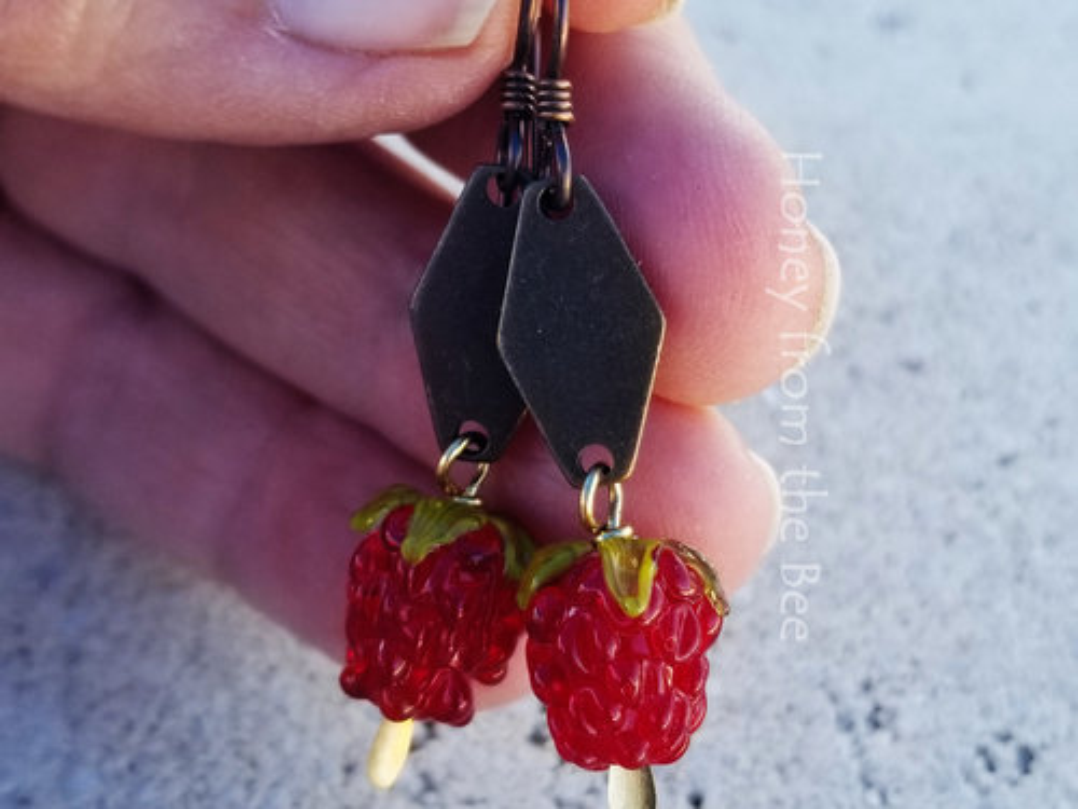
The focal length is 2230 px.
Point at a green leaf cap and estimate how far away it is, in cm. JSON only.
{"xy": [443, 525], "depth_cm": 15.2}
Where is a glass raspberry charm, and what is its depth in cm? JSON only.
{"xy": [430, 611], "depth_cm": 15.1}
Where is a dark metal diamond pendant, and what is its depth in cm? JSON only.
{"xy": [581, 331], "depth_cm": 15.3}
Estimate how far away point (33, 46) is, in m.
0.152
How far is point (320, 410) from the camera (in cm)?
17.7
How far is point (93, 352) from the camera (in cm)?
18.4
